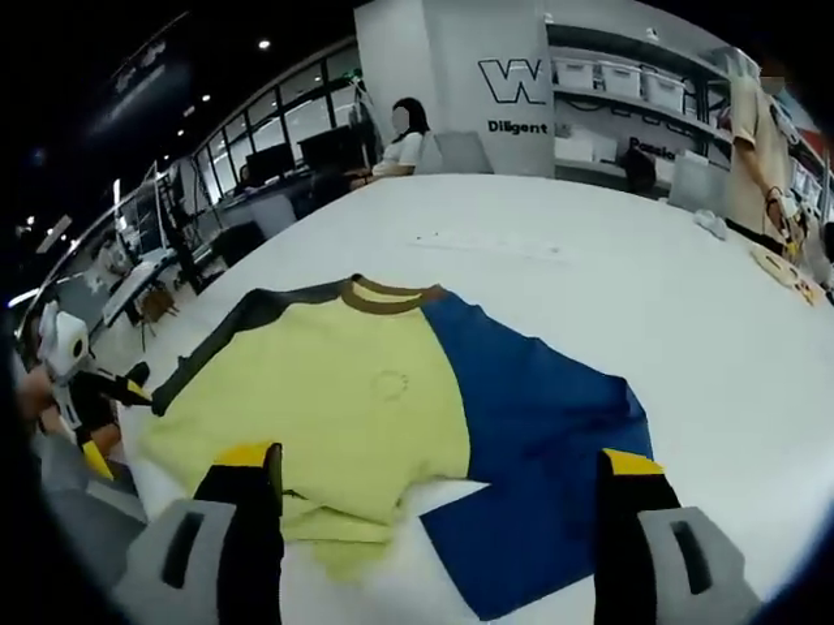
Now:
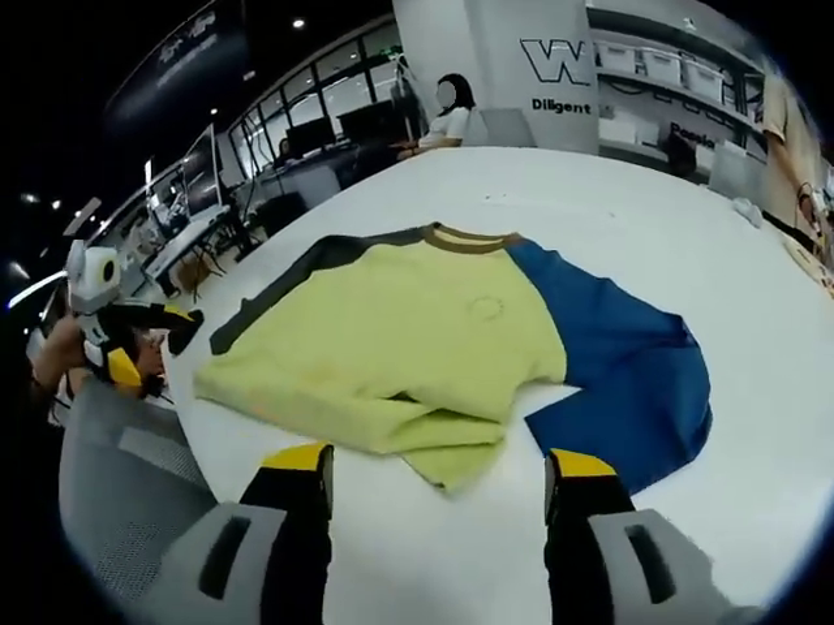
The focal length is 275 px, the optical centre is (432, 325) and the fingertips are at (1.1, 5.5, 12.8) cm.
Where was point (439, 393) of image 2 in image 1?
[326, 491]
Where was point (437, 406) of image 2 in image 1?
[322, 504]
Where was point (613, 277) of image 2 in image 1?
[543, 336]
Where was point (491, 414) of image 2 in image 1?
[376, 517]
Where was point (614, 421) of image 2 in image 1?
[522, 522]
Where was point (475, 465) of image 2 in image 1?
[364, 563]
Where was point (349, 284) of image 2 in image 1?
[266, 349]
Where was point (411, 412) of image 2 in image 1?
[301, 506]
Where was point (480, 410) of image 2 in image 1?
[363, 512]
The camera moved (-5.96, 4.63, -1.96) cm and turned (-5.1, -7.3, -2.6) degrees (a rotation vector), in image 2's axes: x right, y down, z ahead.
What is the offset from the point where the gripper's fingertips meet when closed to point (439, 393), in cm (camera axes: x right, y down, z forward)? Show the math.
In image 1: (326, 491)
Lens distortion: too large to triangulate
Depth by eye ≈ 18.6 cm
Right of the camera = (x - centre x) · depth / focal length = (439 - 432) · 18.6 / 275 = 0.5 cm
Down from the camera = (y - centre y) · depth / focal length = (393 - 325) · 18.6 / 275 = 4.6 cm
From the fingertips = (right, down, depth) - fingertips = (0.5, 4.6, 18.6) - (1.1, 5.5, 12.8) = (-0.6, -0.9, 5.8) cm
Between the fingers? no
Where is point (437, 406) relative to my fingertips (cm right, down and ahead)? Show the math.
In image 1: (322, 504)
Lens distortion: too large to triangulate
Depth by eye ≈ 18.3 cm
Right of the camera ≈ 0.3 cm
Down from the camera ≈ 5.6 cm
From the fingertips = (right, down, depth) - fingertips = (0.3, 5.6, 18.3) - (1.1, 5.5, 12.8) = (-0.8, 0.1, 5.5) cm
Between the fingers? no
